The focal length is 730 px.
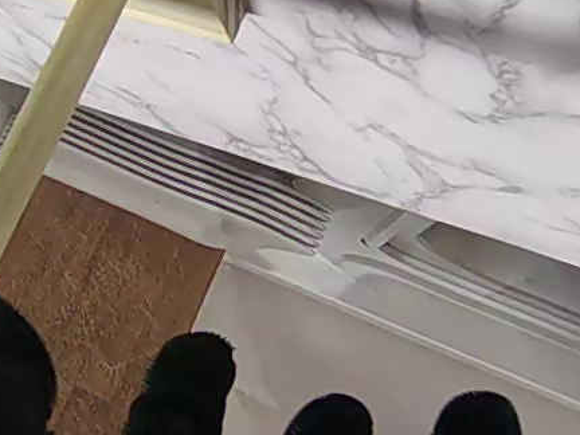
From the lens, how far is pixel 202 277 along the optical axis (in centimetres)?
50.0

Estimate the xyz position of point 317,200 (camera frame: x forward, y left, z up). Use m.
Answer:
(0.497, -0.017, 0.011)

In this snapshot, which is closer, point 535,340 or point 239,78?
point 239,78

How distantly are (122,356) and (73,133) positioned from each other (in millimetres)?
167

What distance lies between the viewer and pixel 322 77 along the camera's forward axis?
317 millimetres

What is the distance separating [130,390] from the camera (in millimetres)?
481

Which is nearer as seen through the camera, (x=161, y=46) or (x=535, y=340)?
(x=161, y=46)

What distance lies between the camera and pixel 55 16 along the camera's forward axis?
1.195 feet

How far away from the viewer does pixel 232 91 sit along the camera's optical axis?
1.216 feet

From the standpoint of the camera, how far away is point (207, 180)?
50.5 cm

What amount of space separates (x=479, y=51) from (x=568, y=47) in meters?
0.03

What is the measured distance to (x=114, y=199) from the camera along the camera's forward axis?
51.8cm

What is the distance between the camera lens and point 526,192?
1.169 ft

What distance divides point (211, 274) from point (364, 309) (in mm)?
105

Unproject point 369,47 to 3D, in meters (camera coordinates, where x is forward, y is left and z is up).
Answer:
(0.275, -0.028, 0.062)

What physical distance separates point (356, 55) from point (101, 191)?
0.29 m

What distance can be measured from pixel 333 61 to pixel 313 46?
1.1cm

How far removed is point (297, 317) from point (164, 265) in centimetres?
9.8

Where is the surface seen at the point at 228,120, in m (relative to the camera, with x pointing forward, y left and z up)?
(0.415, 0.036, 0.055)

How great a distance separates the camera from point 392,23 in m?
0.25
